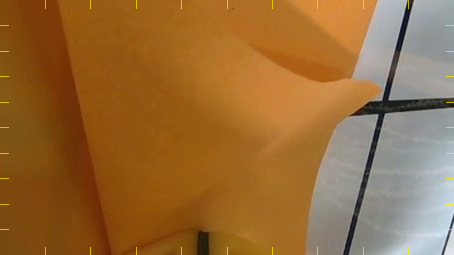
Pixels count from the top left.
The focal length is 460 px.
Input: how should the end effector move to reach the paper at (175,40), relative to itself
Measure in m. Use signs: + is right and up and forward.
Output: [0.00, 0.05, 0.00]
